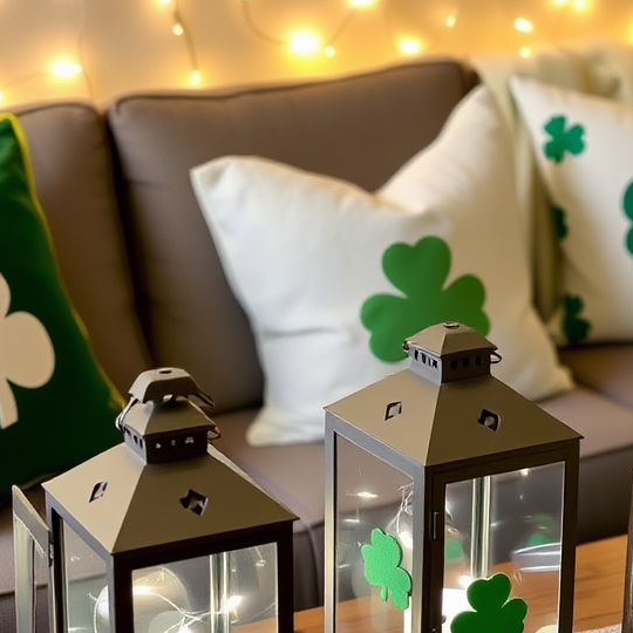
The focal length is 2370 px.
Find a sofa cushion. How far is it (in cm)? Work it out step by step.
Pixel: (264, 129)
Endpoints: (142, 297), (456, 63)
Apparent span = √((456 − 142)² + (297 − 63)²) = 392 px
True span ≈ 47.5 cm
Distance from the camera = focal length × true span / apparent span = 2370 × 47.5 / 392 = 287.2 cm
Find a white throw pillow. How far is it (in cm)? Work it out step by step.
Pixel: (378, 269)
Endpoints: (238, 297), (524, 238)
Apparent span = √((524 − 238)² + (297 − 238)²) = 292 px
True span ≈ 34.1 cm
Distance from the camera = focal length × true span / apparent span = 2370 × 34.1 / 292 = 276.8 cm
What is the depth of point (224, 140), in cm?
287.3
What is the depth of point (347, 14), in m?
3.24
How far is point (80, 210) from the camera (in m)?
2.76
